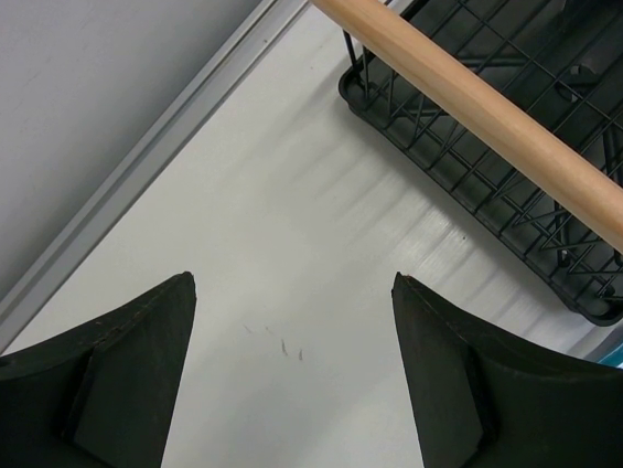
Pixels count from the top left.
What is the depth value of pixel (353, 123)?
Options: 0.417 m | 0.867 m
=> 0.417 m
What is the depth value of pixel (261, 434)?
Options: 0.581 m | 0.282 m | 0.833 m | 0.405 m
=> 0.405 m
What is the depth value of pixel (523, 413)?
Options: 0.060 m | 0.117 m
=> 0.060 m
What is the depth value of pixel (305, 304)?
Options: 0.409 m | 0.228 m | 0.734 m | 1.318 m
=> 0.409 m
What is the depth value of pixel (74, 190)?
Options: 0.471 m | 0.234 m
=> 0.471 m
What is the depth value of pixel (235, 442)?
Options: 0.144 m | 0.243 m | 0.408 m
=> 0.408 m
